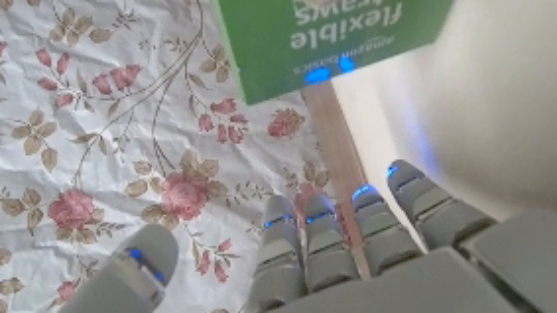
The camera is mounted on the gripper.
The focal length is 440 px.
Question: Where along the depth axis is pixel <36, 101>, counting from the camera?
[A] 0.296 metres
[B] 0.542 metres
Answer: B

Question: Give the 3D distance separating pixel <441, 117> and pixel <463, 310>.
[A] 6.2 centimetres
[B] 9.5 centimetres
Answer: B

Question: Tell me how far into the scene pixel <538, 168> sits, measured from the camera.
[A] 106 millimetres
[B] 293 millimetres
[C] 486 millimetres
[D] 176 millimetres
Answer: A

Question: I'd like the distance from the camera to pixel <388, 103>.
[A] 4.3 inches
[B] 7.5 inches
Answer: B

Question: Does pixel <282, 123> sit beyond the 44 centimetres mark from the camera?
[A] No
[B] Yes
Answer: B

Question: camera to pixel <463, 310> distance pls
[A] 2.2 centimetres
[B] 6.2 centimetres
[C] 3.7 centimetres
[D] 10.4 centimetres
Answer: B

